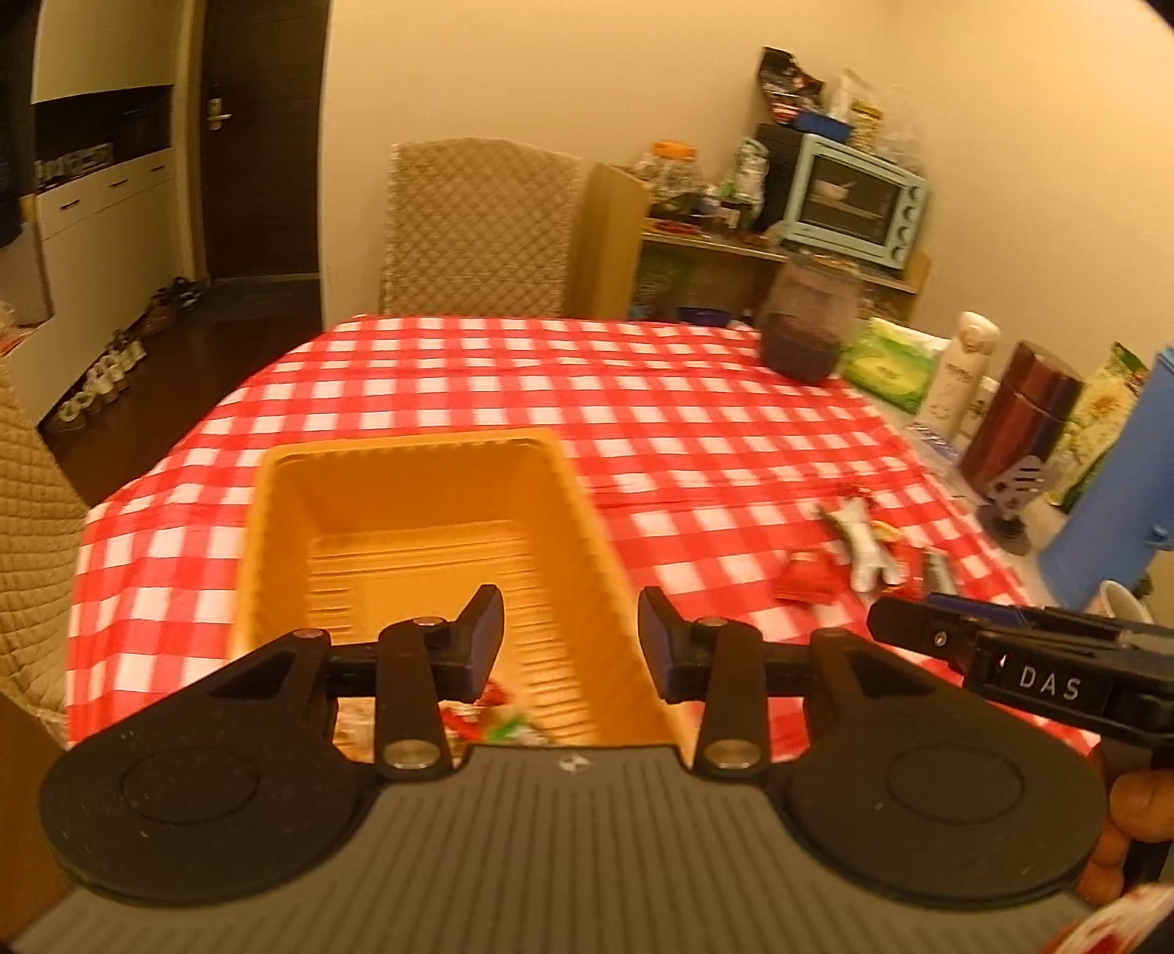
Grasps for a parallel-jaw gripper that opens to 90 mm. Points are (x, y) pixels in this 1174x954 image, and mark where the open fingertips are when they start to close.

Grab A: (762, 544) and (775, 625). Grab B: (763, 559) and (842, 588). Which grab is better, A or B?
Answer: B

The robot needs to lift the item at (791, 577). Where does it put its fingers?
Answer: [[770, 559], [845, 606]]

